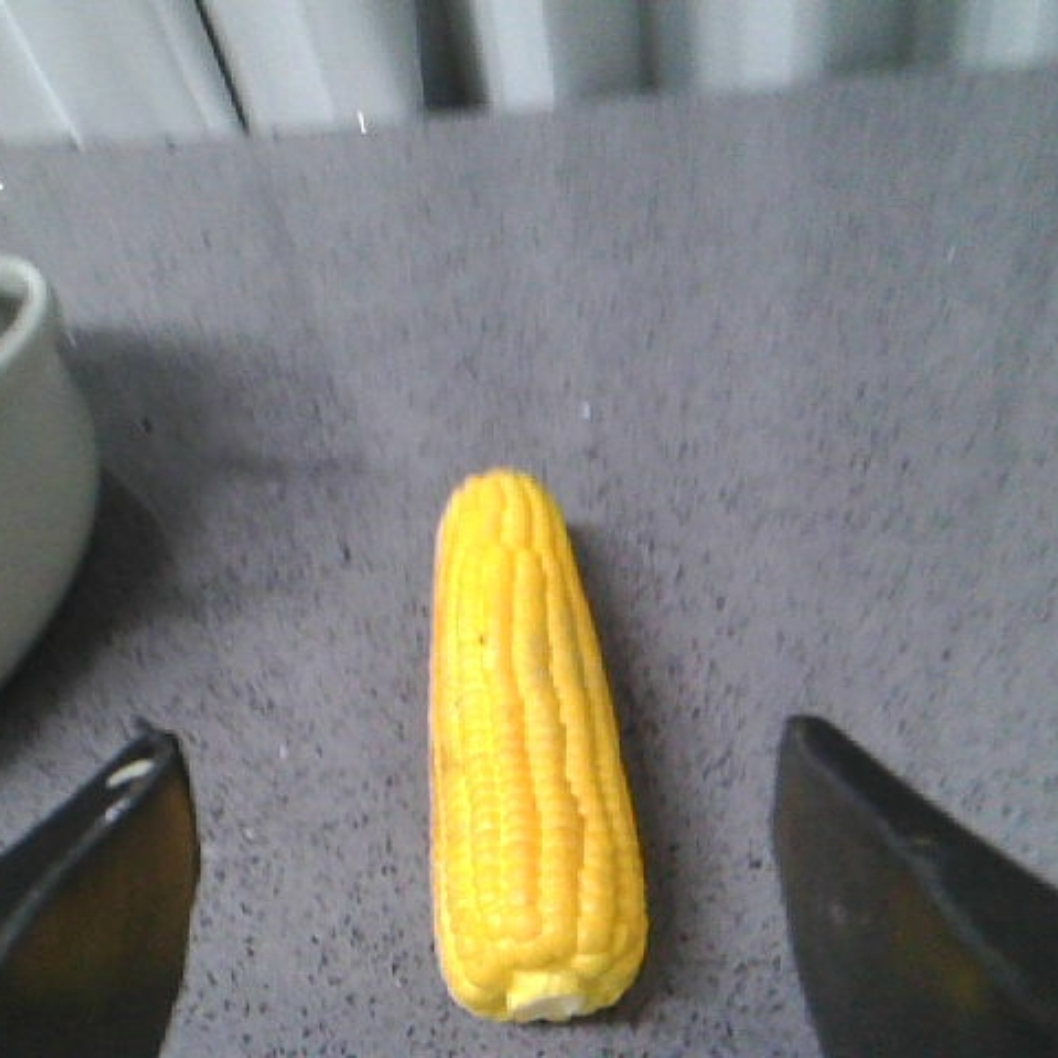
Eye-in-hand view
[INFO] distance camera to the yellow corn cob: 24 centimetres
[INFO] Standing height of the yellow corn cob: 5 centimetres
